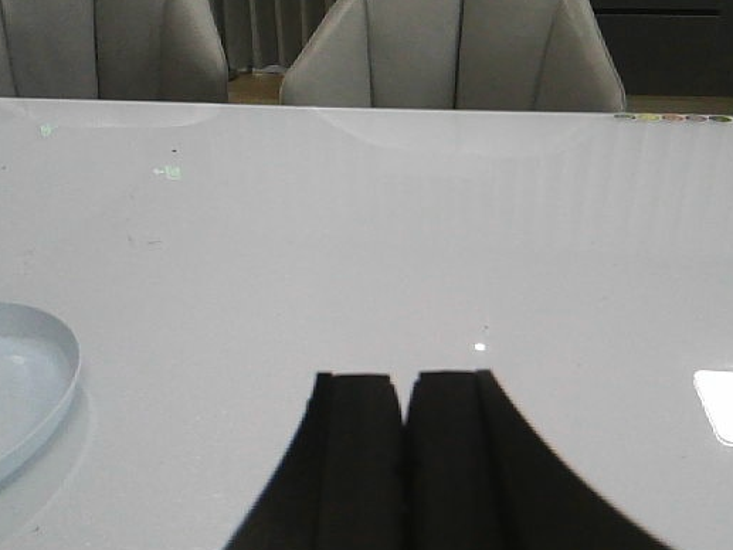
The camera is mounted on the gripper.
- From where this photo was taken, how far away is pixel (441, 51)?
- 1.025 metres
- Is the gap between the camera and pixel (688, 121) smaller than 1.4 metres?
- Yes
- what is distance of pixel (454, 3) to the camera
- 1.017 metres
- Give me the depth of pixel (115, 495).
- 0.341 metres
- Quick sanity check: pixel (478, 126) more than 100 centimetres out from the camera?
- No
